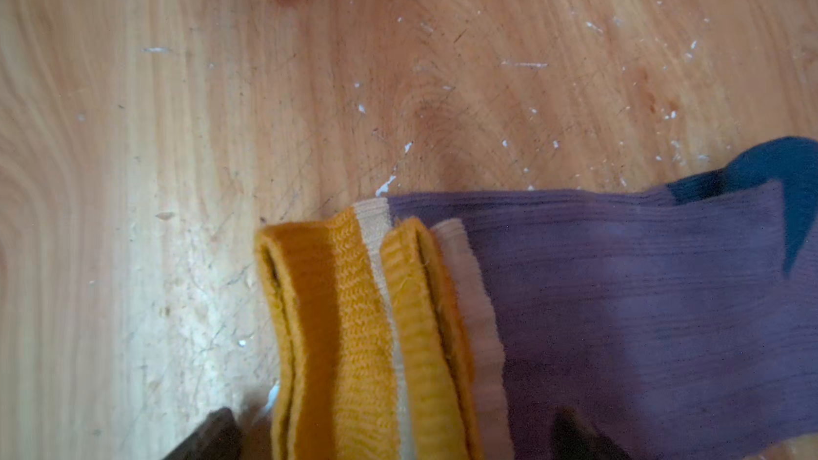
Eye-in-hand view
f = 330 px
(1) teleop check: sideways distance from claw to the purple sock? (in centimetres) Use a full sentence.
Solution: For the fingers to line up with the purple sock, the hand should shift 9.4 cm to the right.
(2) I need the approach-axis distance from the fingertips to the purple sock. (in centimetres) Use a full sentence.
Solution: The axial distance from the jaws to the purple sock is 3.2 cm.
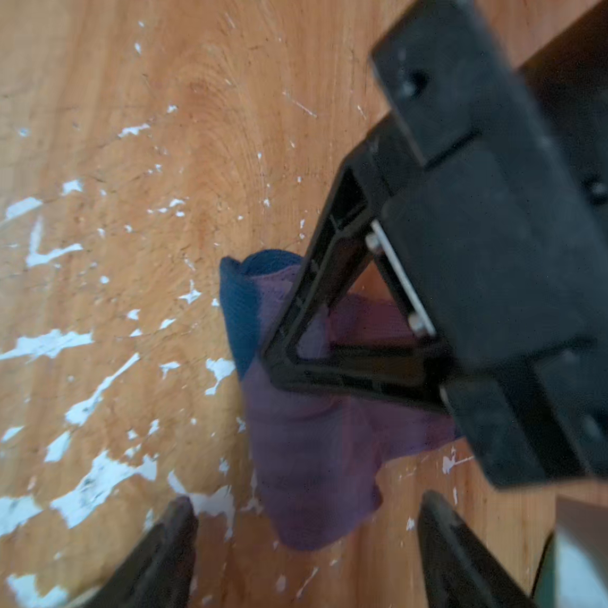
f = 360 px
(3) teleop check: sideways distance from claw to the purple sock seen at <308, 469>? (in centimetres) Use a full sentence.
Solution: For the fingers to line up with the purple sock seen at <308, 469>, the hand should shift 0.1 cm to the right.
(4) I need the approach-axis distance from the fingertips to the purple sock seen at <308, 469>. (in centimetres) Use a full sentence.
Solution: The axial distance from the jaws to the purple sock seen at <308, 469> is 3.1 cm.
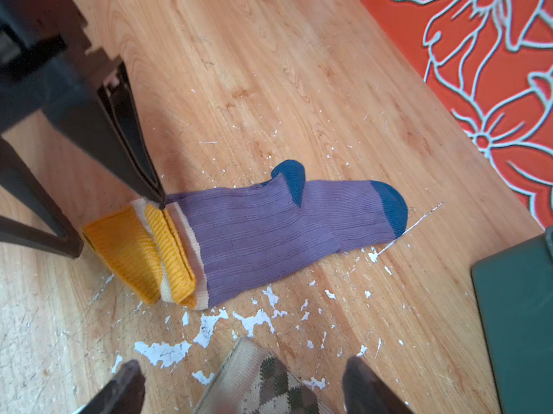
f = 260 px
(5) teleop check: sideways distance from claw to the tray seen at <543, 340>? (in centimetres) Use a full sentence.
Solution: For the fingers to line up with the tray seen at <543, 340>, the hand should shift 27.2 cm to the right.
(6) I need the approach-axis distance from the fingertips to the tray seen at <543, 340>. (in centimetres) Use a full sentence.
Solution: The axial distance from the jaws to the tray seen at <543, 340> is 10.0 cm.
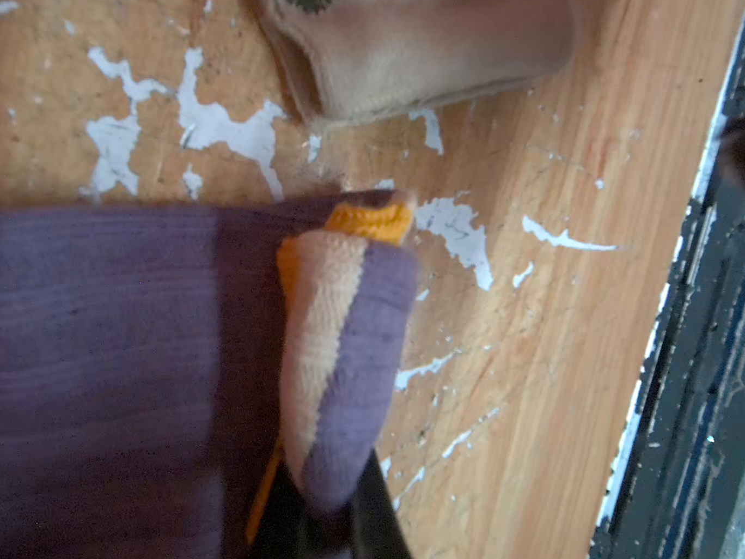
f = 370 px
(7) teleop check: sideways distance from claw to the folded yellow-edged cuff seen at <348, 314>? (in centimetres) Use a full sentence.
Solution: For the fingers to line up with the folded yellow-edged cuff seen at <348, 314>, the hand should shift 0.5 cm to the right.
